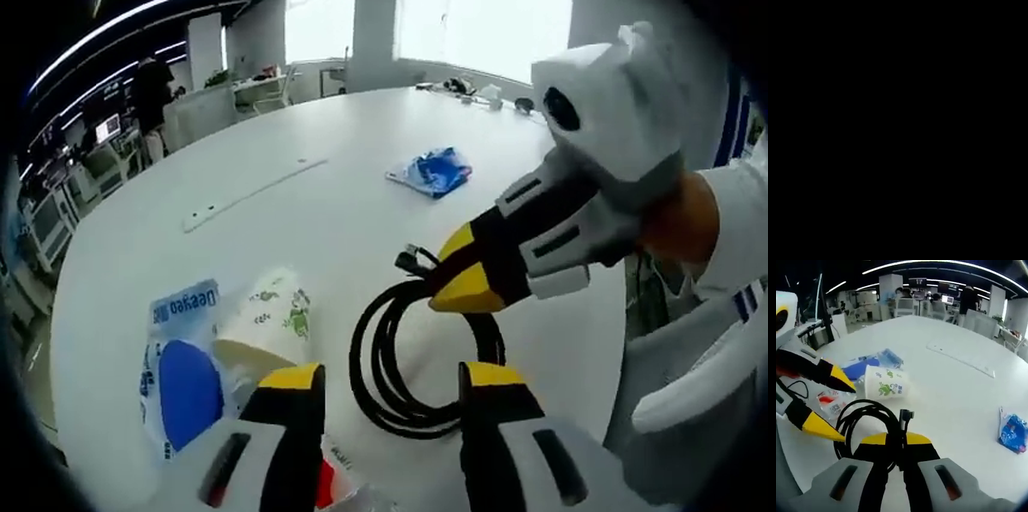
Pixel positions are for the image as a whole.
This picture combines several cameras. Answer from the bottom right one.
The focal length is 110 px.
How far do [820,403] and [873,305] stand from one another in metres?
4.63

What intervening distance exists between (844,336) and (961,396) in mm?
626

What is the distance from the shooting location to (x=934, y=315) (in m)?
2.32

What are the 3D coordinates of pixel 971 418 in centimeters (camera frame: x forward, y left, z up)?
(20.0, -15.1, -7.2)

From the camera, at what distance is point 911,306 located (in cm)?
227.2

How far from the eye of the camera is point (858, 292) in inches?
137.47

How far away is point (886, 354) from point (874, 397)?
0.17 m

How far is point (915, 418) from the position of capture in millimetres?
207

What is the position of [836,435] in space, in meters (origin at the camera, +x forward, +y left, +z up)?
(0.093, 0.067, -0.052)

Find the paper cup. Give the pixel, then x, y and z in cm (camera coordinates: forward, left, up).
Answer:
[886, 383], at (19.7, 2.7, 0.4)

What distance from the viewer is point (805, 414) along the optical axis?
76 mm

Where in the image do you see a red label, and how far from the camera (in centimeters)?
(828,401), 16.4 centimeters

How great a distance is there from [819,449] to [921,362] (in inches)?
13.87

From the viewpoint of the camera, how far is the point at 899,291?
8.170 feet

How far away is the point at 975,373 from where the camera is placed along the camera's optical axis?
307mm

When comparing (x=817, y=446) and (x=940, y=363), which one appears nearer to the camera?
(x=817, y=446)

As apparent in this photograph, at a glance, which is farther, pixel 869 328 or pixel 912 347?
pixel 869 328

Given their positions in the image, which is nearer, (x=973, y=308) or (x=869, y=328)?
(x=869, y=328)

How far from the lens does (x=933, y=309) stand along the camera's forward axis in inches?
88.20

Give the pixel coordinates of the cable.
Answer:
[869,420]
